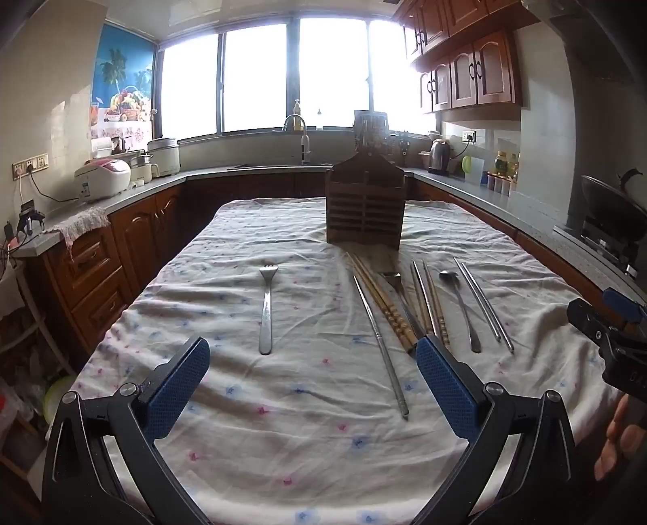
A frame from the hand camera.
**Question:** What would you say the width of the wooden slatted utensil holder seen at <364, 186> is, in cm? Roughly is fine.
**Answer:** 14 cm, roughly.

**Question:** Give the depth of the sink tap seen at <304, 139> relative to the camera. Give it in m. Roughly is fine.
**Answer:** It's 1.67 m away.

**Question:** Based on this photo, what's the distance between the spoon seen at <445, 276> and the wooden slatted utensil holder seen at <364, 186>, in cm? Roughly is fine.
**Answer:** I get 21 cm.

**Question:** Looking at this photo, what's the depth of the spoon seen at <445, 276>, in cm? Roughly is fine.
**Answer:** The spoon seen at <445, 276> sits about 36 cm away.

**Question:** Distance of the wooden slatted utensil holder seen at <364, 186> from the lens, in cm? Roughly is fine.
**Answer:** That's 42 cm.

